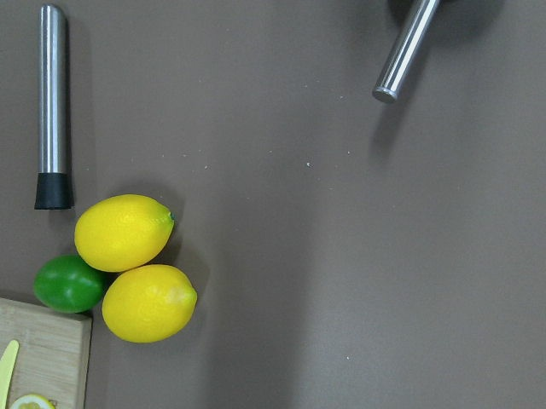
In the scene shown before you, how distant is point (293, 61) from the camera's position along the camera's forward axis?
361mm

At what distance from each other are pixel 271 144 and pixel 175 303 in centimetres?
16.4

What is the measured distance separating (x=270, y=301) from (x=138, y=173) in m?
0.180

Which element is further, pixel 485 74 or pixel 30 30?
pixel 30 30

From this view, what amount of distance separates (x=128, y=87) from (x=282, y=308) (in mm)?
263

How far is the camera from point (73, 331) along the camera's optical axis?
38.5 cm

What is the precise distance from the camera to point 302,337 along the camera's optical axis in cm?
35.7

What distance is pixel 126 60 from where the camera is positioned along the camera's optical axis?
394mm

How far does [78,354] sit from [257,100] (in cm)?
30.0

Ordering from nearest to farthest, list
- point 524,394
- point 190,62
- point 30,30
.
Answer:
point 524,394
point 190,62
point 30,30

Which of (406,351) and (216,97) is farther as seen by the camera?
(216,97)

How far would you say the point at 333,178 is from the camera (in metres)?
0.352

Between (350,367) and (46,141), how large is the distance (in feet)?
1.169

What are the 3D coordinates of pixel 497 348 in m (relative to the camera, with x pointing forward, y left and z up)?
(0.325, -0.185, -0.120)

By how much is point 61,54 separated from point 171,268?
9.68 inches

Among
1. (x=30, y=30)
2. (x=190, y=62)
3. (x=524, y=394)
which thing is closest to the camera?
(x=524, y=394)

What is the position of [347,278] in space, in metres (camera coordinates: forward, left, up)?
(0.349, -0.065, -0.066)

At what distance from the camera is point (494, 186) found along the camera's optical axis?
12.85 inches

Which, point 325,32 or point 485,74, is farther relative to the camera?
point 325,32

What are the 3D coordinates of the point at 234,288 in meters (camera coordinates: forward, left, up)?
(0.370, 0.037, -0.080)

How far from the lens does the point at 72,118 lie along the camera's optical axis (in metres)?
0.405

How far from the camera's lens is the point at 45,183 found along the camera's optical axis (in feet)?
1.249

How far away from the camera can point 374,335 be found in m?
0.345
